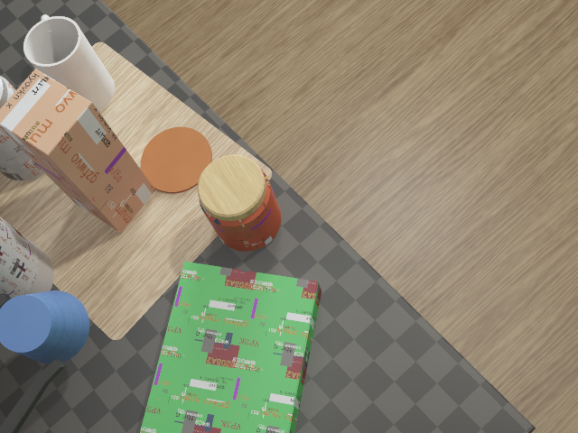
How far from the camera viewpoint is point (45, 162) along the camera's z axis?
2.506 feet

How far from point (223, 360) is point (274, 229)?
6.01 inches

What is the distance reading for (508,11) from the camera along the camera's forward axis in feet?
6.661

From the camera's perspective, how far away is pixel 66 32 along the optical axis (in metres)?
0.908

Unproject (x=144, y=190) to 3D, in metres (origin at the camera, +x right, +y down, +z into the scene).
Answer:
(-0.165, -0.029, 0.884)

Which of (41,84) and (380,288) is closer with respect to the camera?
(41,84)

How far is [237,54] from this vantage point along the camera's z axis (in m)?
2.100

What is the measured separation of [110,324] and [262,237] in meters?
0.193

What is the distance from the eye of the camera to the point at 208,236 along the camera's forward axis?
2.864 feet

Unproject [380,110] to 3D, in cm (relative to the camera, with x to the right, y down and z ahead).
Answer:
(23.3, -26.9, 197.1)

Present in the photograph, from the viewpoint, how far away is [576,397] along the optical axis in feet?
5.381

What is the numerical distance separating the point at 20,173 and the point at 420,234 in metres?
1.114

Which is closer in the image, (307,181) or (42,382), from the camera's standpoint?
(42,382)

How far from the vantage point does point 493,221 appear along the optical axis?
1.815 meters

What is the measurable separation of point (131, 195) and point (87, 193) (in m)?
0.080

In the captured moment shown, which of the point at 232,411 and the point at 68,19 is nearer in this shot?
the point at 232,411

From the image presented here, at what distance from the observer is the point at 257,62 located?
208.0 centimetres
